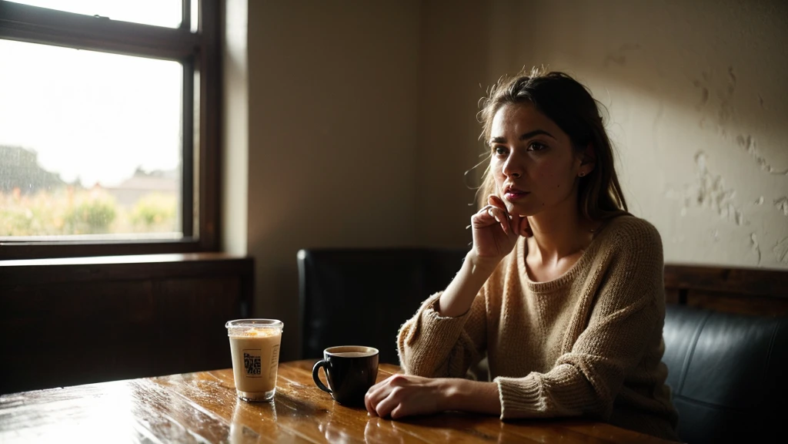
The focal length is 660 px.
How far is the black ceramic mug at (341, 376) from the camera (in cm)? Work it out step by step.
Edge pixels: (311, 376), (377, 376)
Actual size ≈ 11.2 cm
Size in the image = 377 - 311 = 66 px
Distance from the camera = focal length · actual size / size in the image = 660 · 11.2 / 66 = 112.0 cm
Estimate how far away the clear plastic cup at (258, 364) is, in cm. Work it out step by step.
Edge pixels: (254, 319), (254, 401)
Actual size ≈ 14.0 cm
Size in the image = 401 - 319 = 82 px
Distance from the camera = focal length · actual size / size in the image = 660 · 14.0 / 82 = 112.7 cm
